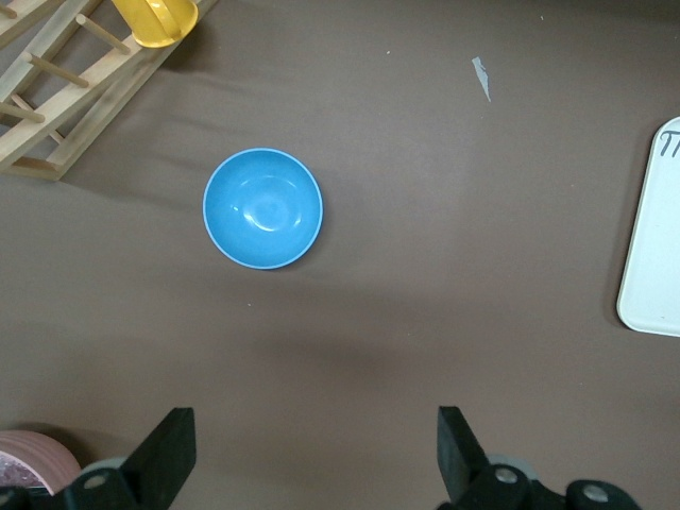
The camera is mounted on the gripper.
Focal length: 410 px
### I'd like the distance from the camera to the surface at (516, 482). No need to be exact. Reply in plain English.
It's roughly 4 inches from the lens.

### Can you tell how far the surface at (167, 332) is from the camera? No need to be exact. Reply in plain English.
The surface at (167, 332) sits about 21 inches away.

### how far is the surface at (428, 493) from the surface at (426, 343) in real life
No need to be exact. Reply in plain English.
Around 8 inches, point to point.

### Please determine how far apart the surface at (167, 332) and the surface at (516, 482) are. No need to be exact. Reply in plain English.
Close to 20 inches.

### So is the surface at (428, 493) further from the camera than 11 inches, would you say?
Yes

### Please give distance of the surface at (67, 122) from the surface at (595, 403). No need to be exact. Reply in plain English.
Straight line: 30 inches.

